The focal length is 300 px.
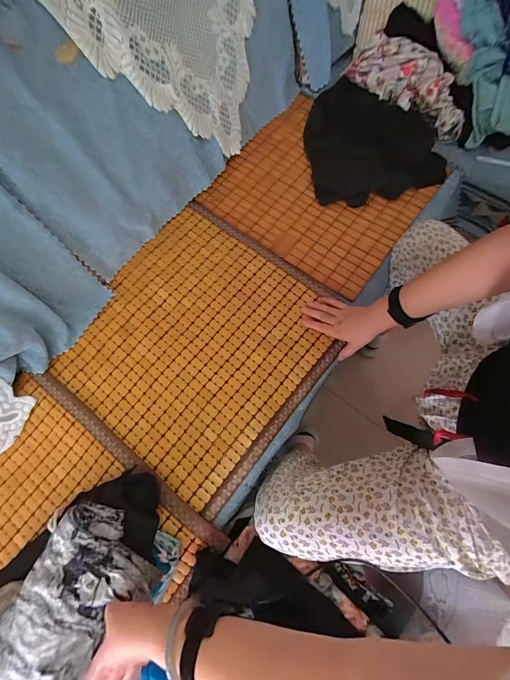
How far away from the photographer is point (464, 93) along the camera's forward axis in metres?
0.85

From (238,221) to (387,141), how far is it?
0.52 meters

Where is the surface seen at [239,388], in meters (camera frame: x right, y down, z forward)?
(-0.033, 0.101, 0.611)

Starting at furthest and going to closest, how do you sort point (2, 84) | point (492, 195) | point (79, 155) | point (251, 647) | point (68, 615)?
1. point (492, 195)
2. point (79, 155)
3. point (2, 84)
4. point (68, 615)
5. point (251, 647)

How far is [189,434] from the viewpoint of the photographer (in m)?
0.59

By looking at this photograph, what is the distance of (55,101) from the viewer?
19.54 inches

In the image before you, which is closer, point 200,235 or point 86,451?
point 86,451

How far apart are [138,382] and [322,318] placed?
0.42 metres

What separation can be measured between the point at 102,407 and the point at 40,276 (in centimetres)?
28.5

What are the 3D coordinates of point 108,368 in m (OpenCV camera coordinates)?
(-0.316, 0.062, 0.639)

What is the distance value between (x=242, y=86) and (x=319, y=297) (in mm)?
574

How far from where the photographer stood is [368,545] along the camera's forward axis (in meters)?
0.44

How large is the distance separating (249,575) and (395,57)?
53.97 inches

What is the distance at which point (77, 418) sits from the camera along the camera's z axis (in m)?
0.60

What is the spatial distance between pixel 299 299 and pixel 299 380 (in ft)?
0.61

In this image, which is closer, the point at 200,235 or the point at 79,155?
the point at 79,155

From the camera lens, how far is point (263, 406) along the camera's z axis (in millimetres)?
598

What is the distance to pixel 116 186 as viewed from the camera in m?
0.61

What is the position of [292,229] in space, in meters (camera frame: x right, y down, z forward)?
(0.096, -0.282, 0.753)

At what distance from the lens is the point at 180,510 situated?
0.53 metres

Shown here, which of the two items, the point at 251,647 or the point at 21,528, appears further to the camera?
the point at 21,528

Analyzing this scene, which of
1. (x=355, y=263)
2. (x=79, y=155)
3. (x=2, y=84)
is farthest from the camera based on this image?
(x=355, y=263)

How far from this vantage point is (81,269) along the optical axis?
63.5 cm
